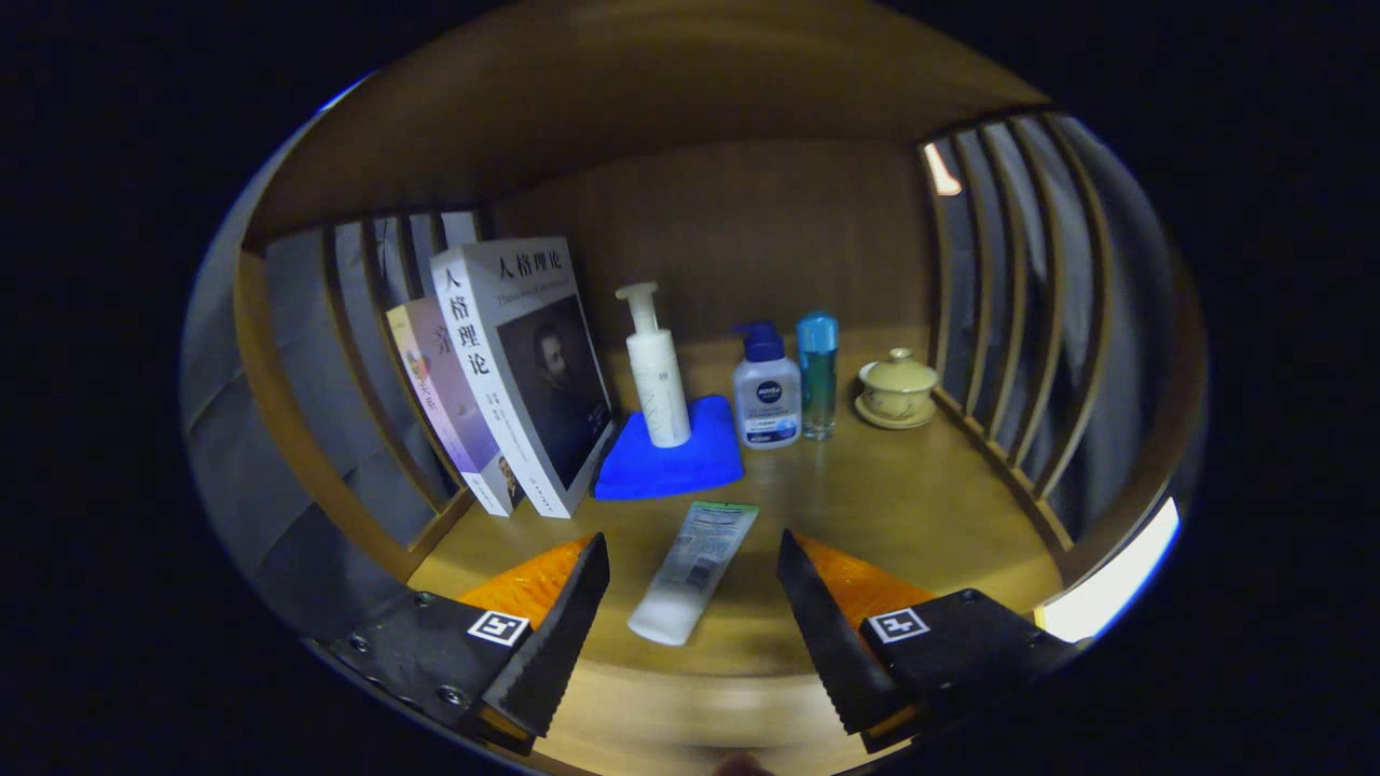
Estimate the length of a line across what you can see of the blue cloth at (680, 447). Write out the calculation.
True size ≈ 12.3 cm
Endpoints: (603, 464), (736, 436)
Apparent size = √((736 - 603)² + (464 - 436)²) = 136 px
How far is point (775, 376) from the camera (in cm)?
27.4
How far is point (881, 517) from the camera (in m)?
0.218
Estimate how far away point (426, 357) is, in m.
0.189
